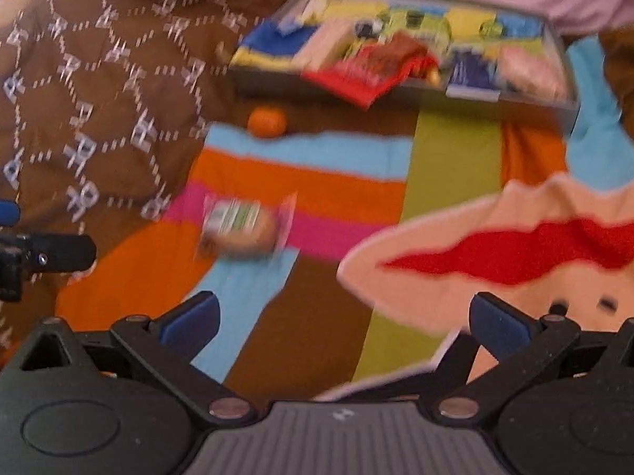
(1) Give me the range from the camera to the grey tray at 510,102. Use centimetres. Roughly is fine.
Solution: 31 centimetres.
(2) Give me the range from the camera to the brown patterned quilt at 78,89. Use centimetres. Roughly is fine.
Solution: 33 centimetres.
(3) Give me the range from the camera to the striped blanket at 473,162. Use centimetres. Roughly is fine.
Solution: 31 centimetres.
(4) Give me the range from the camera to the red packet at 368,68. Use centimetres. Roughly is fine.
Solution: 34 centimetres.
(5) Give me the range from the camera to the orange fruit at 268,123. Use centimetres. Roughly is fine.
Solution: 35 centimetres.
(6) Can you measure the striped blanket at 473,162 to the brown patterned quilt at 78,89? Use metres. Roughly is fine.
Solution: 0.40 metres.
